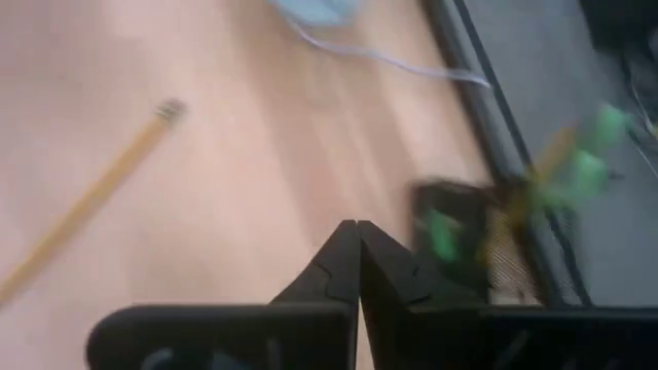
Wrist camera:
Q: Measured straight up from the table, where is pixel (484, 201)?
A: around 0.030 metres
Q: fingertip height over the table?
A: around 0.185 metres
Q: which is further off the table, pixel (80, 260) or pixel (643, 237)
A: pixel (643, 237)
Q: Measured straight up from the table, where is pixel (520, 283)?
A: around 0.031 metres
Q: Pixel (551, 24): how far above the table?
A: around 0.025 metres
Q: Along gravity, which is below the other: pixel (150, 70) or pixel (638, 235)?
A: pixel (150, 70)
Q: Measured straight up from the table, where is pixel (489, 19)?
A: around 0.018 metres
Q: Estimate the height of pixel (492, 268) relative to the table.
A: around 0.030 metres
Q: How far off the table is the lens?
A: around 0.284 metres
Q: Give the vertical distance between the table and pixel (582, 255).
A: around 0.030 metres
